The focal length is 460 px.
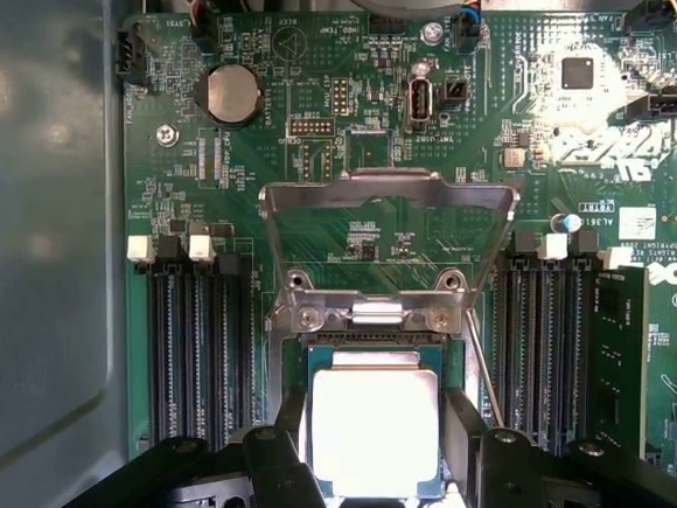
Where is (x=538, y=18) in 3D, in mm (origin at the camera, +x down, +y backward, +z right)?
(-84, -162, 71)

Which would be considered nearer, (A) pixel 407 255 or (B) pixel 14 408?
(B) pixel 14 408

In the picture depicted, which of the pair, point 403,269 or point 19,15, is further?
point 403,269

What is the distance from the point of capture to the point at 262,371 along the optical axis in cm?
16.7

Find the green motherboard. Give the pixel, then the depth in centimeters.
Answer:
(353, 146), 16.5 centimeters

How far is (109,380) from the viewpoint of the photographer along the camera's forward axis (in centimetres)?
16.1

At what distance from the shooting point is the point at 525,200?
0.537 feet

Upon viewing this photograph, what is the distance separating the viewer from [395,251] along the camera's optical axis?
0.165 m

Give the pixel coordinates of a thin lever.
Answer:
(483,368)

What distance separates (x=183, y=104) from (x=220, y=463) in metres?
0.124

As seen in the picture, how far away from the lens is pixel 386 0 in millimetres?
175

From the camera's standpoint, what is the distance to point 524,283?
0.527 ft

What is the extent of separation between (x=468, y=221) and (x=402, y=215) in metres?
0.024

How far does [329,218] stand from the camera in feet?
0.543

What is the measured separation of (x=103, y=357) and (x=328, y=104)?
4.68 inches

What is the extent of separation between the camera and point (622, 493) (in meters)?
0.081

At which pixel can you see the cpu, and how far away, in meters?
(375, 420), 0.142 meters

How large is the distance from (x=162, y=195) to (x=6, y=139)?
5.8 cm

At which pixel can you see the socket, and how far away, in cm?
(364, 355), 15.6 cm

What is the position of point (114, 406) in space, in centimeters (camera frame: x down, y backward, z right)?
(5.5, -16.4, -8.0)

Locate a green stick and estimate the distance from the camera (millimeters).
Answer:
(619, 355), 143 millimeters

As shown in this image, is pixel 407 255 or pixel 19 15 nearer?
pixel 19 15
